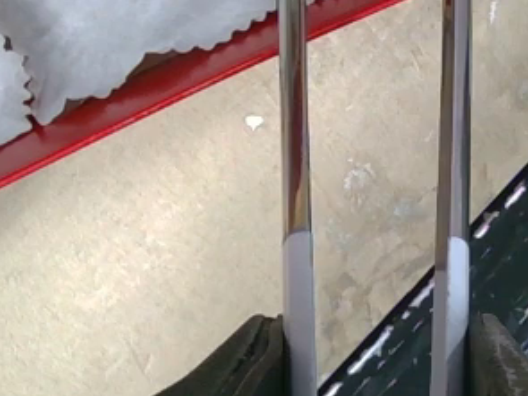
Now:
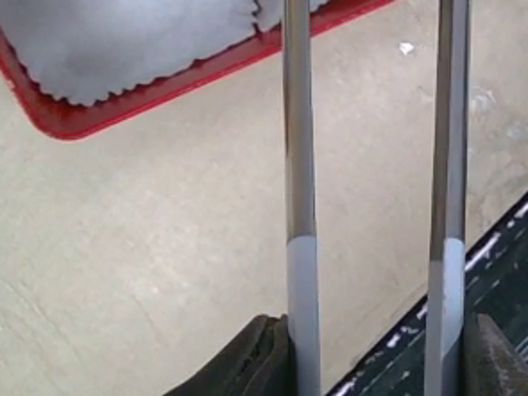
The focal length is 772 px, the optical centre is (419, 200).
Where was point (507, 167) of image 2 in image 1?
[396, 250]
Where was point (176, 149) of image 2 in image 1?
out of view
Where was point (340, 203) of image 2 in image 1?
[186, 311]
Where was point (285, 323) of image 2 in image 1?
on the gripper
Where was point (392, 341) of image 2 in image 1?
out of view
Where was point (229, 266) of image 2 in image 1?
out of view
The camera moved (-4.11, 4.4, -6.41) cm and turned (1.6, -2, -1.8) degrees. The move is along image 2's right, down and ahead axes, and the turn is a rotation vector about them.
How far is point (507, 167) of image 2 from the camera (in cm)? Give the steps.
Same point in image 1: (396, 250)
Lens distortion: small
With the camera's turn undone = (396, 250) rotated by (-1.6, 2, 1.8) degrees = (421, 271)
Shift in y = 271 − 167 = 104 px
Pixels from centre = 271 − 200 = 71 px
Depth = (focal length × move down − pixels from centre × move ahead) ÷ shift = (772 × 4.4 − 71 × (-6.41)) ÷ 104 = (3396.8 − (-455.11)) ÷ 104 = 3851.91 ÷ 104 = 37.0 cm
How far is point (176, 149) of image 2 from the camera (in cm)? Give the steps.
Same point in image 1: out of view, so can't triangulate
Depth ≈ 30.9 cm
